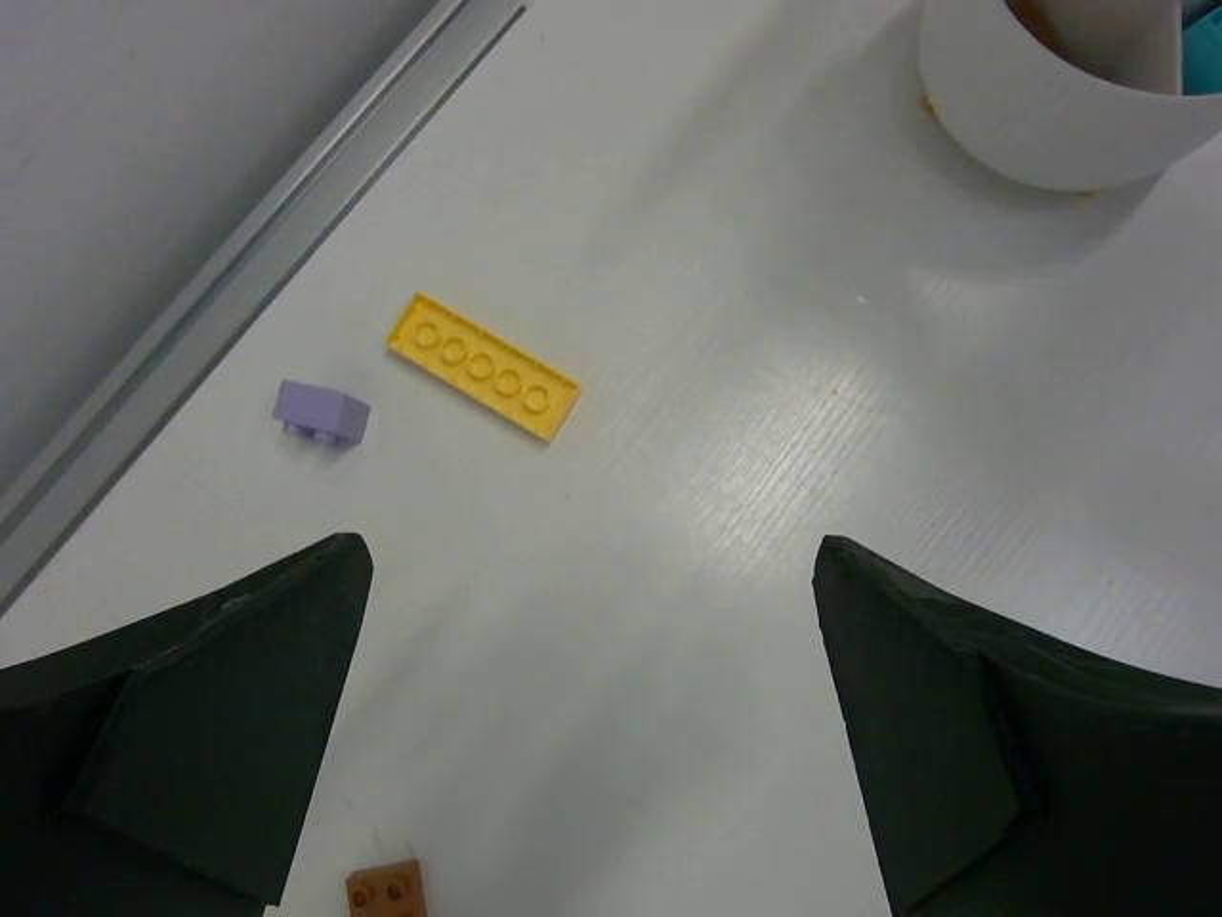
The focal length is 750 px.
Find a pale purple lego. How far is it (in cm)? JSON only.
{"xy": [316, 411], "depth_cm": 33.9}
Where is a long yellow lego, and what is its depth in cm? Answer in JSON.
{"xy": [434, 339], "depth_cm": 36.6}
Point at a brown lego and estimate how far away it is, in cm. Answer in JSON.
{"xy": [388, 889], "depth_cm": 32.9}
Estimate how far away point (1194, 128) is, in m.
0.29
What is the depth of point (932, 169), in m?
0.37
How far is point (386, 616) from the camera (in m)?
0.35
